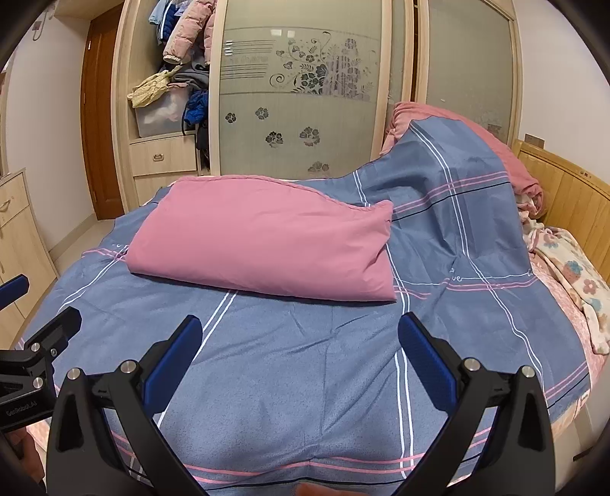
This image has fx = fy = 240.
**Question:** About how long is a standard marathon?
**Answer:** About 42 kilometres

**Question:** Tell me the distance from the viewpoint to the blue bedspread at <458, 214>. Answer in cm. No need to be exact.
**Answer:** 56

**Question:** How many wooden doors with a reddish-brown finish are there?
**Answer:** One door

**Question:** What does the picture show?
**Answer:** It shows a bedroom with a bed in front of a wardrobe with frosted sliding doors and clothes piled on its open shelves.

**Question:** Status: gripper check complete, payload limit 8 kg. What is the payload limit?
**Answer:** 8 kg

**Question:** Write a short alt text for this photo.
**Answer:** A bed with a blue striped cover and a pink pillow, seen between two gripper fingers.

